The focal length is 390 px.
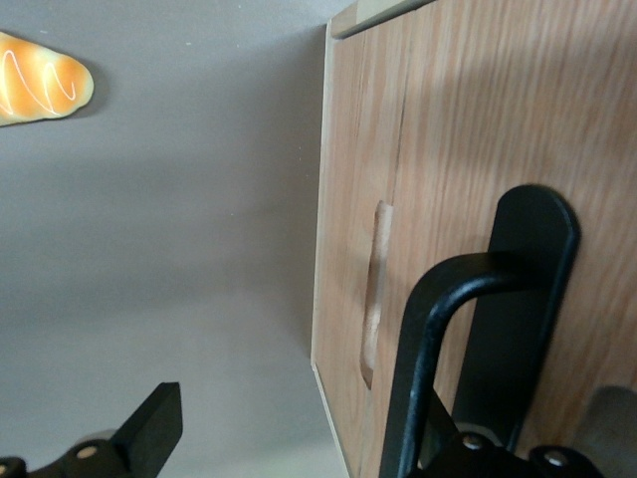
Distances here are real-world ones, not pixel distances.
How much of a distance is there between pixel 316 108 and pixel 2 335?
13.41 inches

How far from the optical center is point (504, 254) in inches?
4.46

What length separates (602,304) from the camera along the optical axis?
0.291 feet

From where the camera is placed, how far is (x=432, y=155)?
16.1cm

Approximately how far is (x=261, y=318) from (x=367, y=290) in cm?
18.1

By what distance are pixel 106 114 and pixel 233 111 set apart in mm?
97

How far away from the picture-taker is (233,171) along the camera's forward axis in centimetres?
33.5

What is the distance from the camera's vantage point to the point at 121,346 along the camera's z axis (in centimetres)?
37.0

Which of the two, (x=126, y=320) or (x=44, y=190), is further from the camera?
(x=126, y=320)

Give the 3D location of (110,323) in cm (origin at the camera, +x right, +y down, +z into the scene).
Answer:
(-19.7, 7.3, 35.9)

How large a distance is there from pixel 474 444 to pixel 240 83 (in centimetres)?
29.8

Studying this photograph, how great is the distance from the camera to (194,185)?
1.089 ft

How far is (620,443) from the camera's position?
0.09 meters

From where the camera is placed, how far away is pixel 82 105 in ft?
0.91

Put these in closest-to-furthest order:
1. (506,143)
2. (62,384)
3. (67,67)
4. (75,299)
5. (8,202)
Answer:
(506,143)
(67,67)
(8,202)
(75,299)
(62,384)

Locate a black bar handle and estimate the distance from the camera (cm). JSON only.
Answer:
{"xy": [430, 329], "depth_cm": 10.5}

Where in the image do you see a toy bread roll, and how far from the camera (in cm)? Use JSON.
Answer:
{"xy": [41, 78], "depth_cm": 25.7}

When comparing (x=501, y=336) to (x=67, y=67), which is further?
(x=67, y=67)

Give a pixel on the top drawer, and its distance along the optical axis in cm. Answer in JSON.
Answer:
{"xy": [518, 119], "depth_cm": 11.2}

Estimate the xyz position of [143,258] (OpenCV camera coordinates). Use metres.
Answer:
(-0.159, 0.012, 0.344)
